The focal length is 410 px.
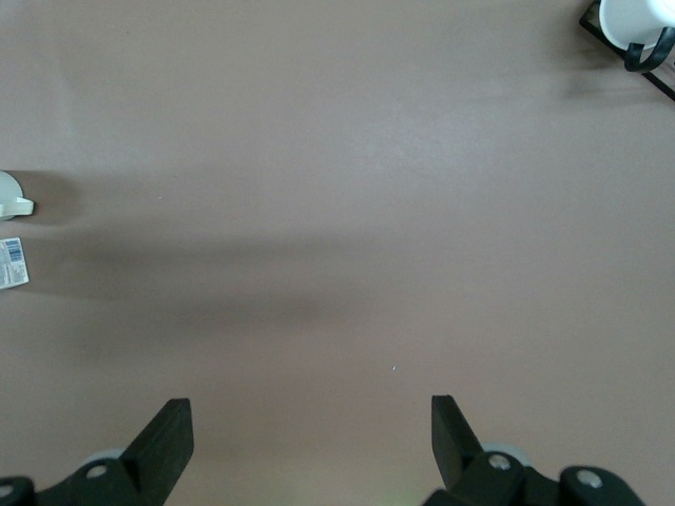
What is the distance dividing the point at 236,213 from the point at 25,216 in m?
0.328

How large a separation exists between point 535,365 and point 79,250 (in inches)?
28.45

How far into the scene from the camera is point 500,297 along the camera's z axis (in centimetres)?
60.7

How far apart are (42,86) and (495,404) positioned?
828 mm

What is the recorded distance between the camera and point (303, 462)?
0.670 m

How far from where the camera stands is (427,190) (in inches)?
23.06

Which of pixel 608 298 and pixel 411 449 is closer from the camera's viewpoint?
pixel 608 298

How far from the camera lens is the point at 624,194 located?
0.572 meters

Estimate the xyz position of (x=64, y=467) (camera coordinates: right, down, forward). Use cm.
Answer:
(-46.8, 36.2, 68.8)

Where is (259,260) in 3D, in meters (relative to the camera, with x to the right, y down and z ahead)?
(-0.121, 0.009, 0.615)

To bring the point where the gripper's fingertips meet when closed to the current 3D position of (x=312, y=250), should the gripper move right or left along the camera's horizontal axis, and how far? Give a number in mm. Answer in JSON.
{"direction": "left", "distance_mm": 30}

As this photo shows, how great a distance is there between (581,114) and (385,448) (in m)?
0.580

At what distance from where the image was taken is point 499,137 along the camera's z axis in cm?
56.8

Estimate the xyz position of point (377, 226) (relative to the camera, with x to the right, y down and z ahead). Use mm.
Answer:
(54, -42, 598)

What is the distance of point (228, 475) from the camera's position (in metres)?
0.680

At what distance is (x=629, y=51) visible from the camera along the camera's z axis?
46.7 cm

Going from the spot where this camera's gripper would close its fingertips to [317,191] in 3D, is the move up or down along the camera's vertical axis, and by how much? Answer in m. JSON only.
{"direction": "up", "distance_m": 0.152}

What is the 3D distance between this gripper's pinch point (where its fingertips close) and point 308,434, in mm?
550

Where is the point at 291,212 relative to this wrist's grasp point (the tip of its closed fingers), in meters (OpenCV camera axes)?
(-0.060, -0.122, 0.437)

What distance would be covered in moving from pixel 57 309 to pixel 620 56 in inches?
35.39

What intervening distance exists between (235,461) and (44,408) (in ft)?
1.079

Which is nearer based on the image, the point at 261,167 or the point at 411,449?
the point at 261,167

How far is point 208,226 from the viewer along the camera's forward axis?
0.610 m

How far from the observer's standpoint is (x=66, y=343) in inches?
25.62

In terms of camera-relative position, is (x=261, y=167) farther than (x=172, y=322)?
No
